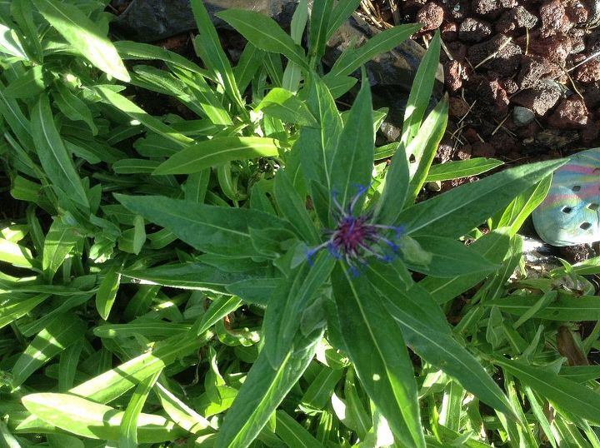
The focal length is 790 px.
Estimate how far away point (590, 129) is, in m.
0.96
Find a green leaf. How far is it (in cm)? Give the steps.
Position in the image: (203, 222)
Endpoints: (117, 199), (283, 227)
Apparent span = √((283 - 117)² + (227 - 199)²) = 168 px
Actual span ≈ 11.2 cm
Depth = focal length · actual span / apparent span = 790 · 11.2 / 168 = 52.7 cm
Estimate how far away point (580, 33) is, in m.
0.97
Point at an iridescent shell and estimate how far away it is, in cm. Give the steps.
Position in the image: (572, 202)
Endpoints: (557, 245), (590, 149)
Apparent span = √((590 - 557)² + (245 - 149)²) = 102 px
Actual span ≈ 11.9 cm
Depth = focal length · actual span / apparent span = 790 · 11.9 / 102 = 92.2 cm
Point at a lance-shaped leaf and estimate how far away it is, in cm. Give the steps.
Position in the image: (378, 354)
Endpoints: (338, 266), (417, 445)
Apparent span = √((417 - 338)² + (445 - 266)²) = 196 px
Actual span ≈ 12.6 cm
Depth = focal length · actual span / apparent span = 790 · 12.6 / 196 = 50.8 cm
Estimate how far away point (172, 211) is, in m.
0.51
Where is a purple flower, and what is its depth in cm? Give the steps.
Position in the image: (358, 236)
Endpoints: (324, 231), (397, 246)
Apparent span = √((397 - 324)² + (246 - 231)²) = 75 px
Actual span ≈ 4.7 cm
Depth = focal length · actual span / apparent span = 790 · 4.7 / 75 = 49.5 cm
